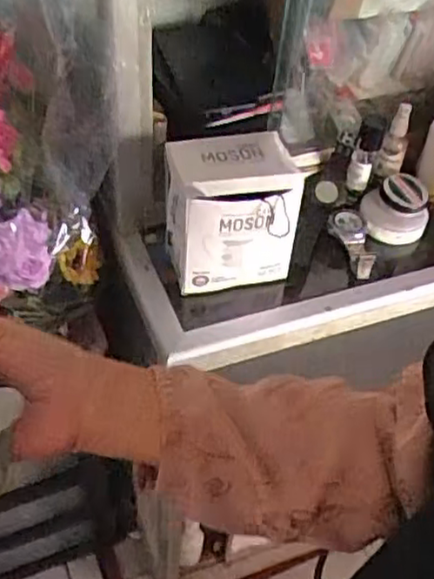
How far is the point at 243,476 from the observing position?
40.2 centimetres

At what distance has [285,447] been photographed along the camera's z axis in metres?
0.41

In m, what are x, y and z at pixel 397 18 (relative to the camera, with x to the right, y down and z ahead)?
(0.204, -0.306, 0.768)

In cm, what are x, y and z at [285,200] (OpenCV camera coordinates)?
(6.8, -8.7, 66.6)

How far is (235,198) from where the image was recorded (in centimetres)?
64.9

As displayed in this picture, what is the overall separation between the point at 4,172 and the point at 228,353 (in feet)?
1.02

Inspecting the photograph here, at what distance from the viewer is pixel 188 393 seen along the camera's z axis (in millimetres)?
404

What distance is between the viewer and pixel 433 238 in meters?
0.85

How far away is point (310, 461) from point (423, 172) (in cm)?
57.1

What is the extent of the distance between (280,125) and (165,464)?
23.85 inches

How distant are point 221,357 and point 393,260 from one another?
0.28 meters

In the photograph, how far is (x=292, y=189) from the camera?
0.66 m

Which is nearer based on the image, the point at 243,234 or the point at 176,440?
the point at 176,440

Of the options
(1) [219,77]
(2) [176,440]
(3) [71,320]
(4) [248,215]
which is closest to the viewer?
(2) [176,440]

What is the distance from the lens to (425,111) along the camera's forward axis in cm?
85.0

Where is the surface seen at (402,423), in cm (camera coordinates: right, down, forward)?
(11.2, 8.1, 40.4)

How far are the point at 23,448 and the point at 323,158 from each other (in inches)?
23.15

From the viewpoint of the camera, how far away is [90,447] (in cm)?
38.6

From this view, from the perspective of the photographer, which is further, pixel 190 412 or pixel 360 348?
pixel 360 348

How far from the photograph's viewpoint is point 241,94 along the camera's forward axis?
99.4 centimetres

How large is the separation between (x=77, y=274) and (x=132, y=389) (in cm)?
44.2

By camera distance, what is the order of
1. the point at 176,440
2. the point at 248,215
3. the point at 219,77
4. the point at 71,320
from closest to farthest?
the point at 176,440, the point at 248,215, the point at 71,320, the point at 219,77

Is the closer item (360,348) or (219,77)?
(360,348)
